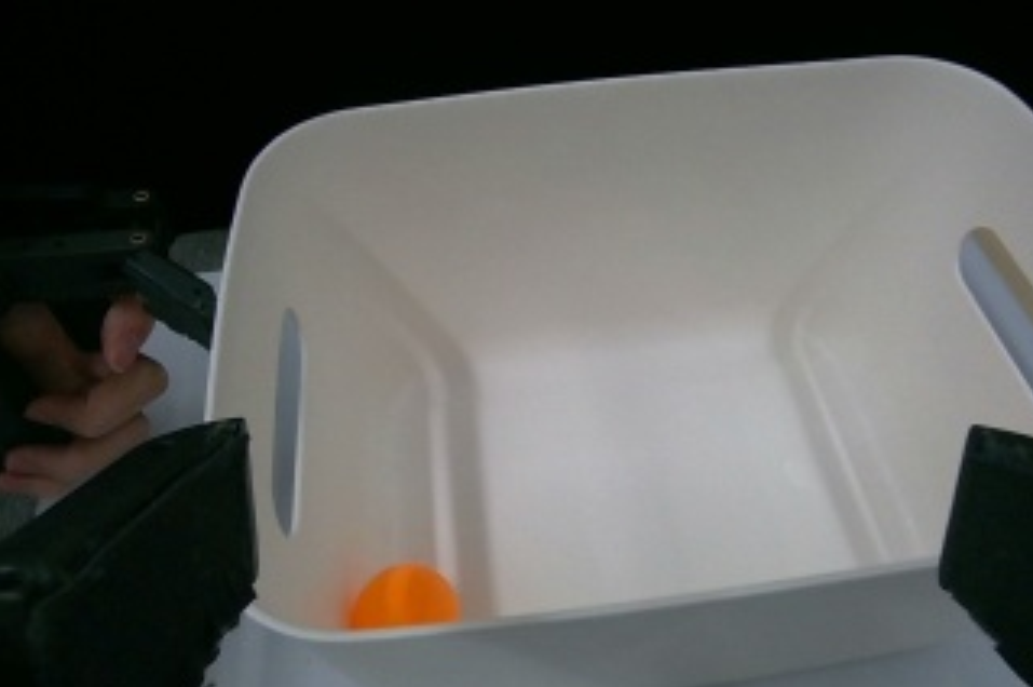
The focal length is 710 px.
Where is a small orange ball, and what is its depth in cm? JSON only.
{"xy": [399, 594], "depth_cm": 25.4}
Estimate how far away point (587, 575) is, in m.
0.304
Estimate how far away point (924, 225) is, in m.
0.291
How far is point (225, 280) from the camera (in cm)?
19.7
